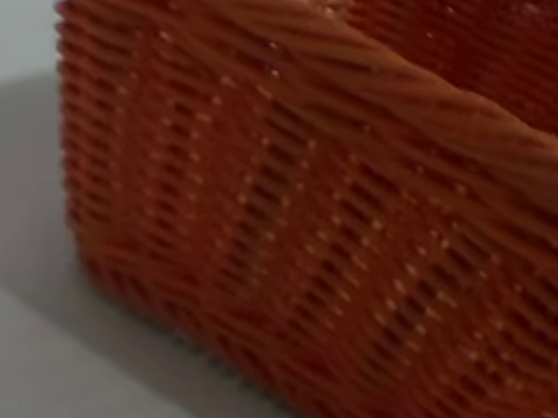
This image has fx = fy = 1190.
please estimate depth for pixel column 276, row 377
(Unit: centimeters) 30.0 centimeters
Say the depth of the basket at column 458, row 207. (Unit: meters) 0.245 meters
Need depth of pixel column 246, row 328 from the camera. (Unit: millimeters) 296 millimeters
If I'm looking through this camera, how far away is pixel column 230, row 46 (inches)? 10.1 inches
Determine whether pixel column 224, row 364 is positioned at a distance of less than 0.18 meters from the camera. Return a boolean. false
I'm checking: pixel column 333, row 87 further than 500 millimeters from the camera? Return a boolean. false
